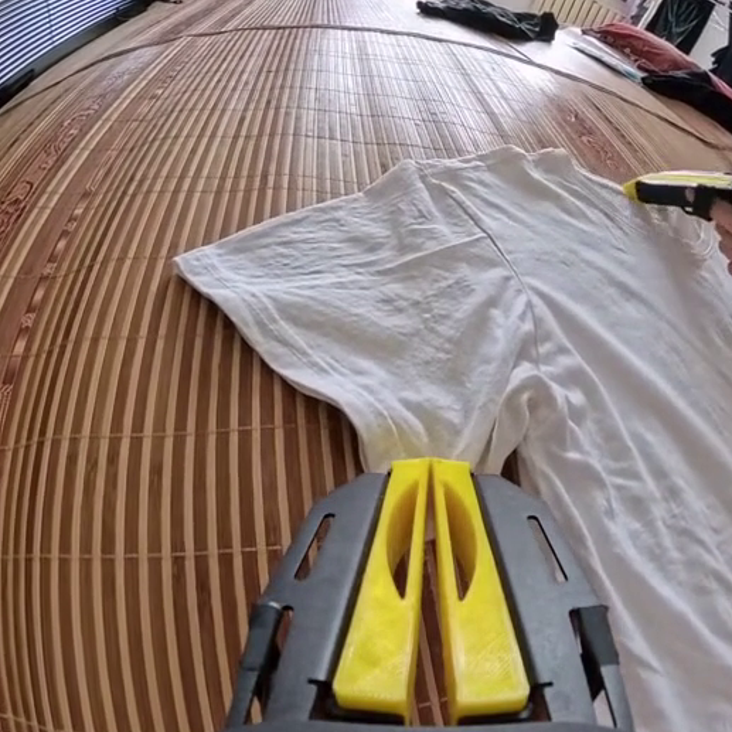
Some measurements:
| extra camera distance pixel column 129, row 285 compared to pixel column 129, row 715 | 116mm |
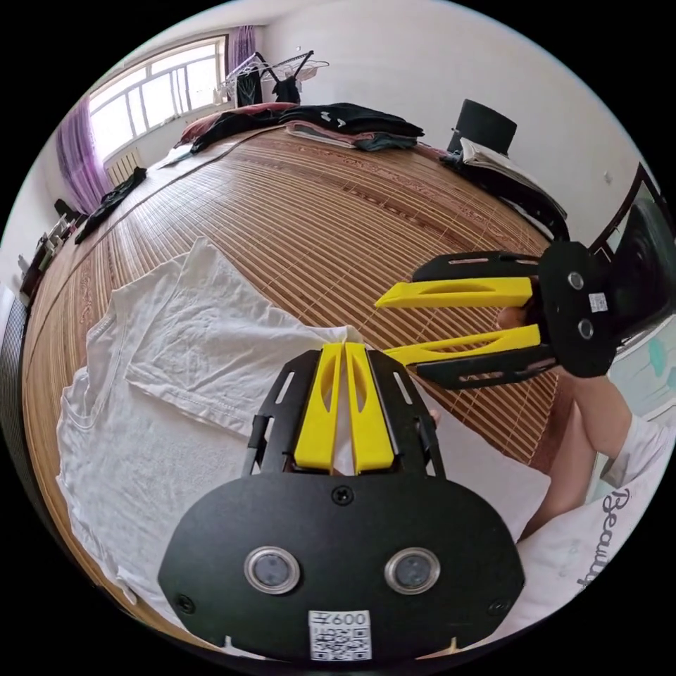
| extra camera distance pixel column 303, row 270 compared to pixel column 324, row 417 | 141mm |
